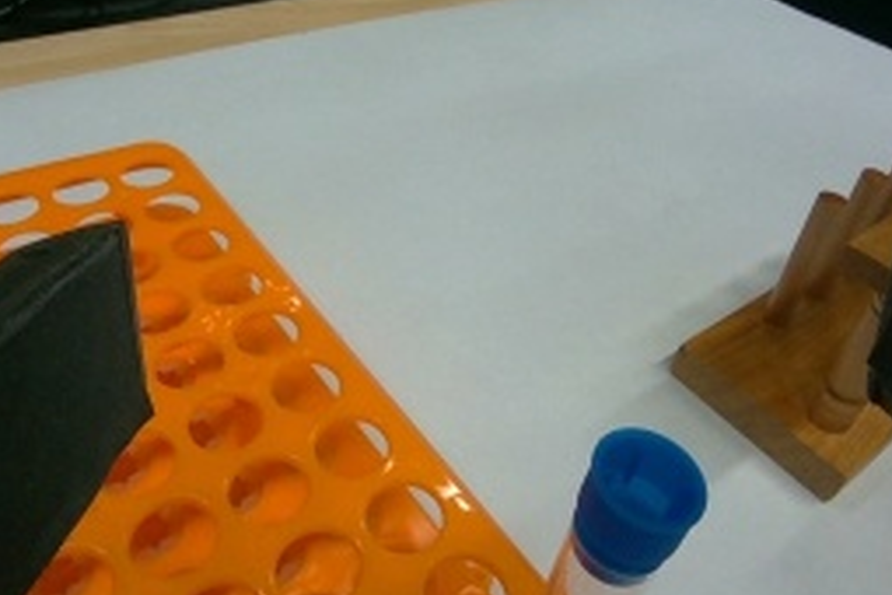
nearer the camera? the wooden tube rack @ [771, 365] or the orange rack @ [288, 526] The orange rack.
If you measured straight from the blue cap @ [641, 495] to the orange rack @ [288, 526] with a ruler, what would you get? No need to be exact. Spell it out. Nine centimetres.
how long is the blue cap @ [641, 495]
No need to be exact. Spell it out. Two centimetres.
